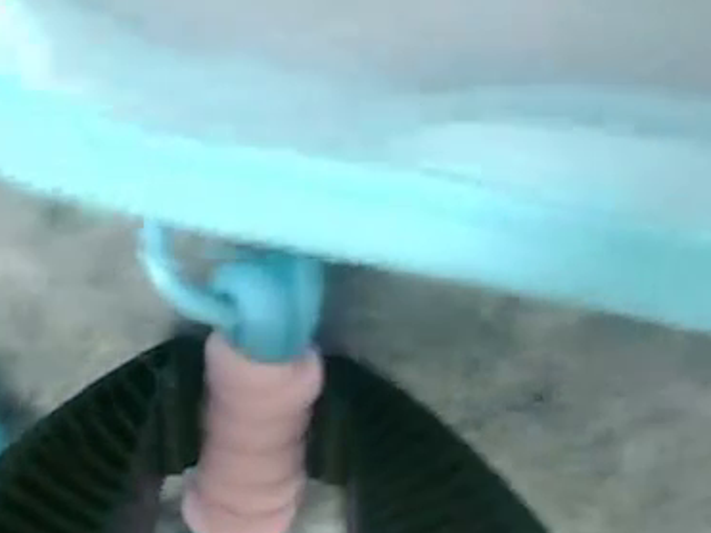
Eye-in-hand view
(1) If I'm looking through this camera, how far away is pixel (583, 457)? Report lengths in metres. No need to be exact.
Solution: 0.13 metres
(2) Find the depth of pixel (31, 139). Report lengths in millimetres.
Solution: 104 millimetres
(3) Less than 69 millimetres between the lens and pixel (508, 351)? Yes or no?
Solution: no
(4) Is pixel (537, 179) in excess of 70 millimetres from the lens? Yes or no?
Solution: yes
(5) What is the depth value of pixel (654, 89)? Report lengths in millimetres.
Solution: 108 millimetres
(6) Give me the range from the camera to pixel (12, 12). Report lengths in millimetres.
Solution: 98 millimetres
